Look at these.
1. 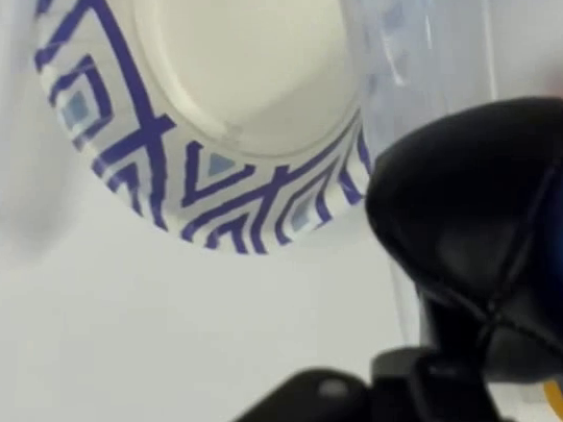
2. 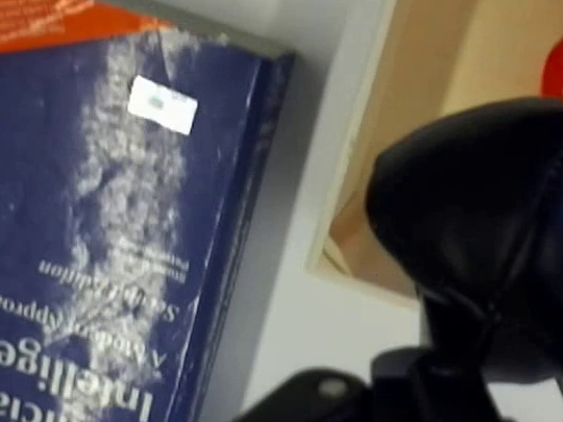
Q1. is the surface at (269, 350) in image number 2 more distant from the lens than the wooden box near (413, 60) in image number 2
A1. Yes

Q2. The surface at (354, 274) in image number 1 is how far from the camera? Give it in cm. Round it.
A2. 35 cm

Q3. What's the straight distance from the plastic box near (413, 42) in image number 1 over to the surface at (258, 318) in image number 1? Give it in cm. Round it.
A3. 19 cm

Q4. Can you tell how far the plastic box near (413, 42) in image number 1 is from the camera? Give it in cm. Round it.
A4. 23 cm

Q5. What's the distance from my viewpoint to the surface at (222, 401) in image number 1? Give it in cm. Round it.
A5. 41 cm

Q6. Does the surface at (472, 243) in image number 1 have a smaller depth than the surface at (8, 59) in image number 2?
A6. Yes

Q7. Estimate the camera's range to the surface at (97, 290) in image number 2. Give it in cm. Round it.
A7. 34 cm

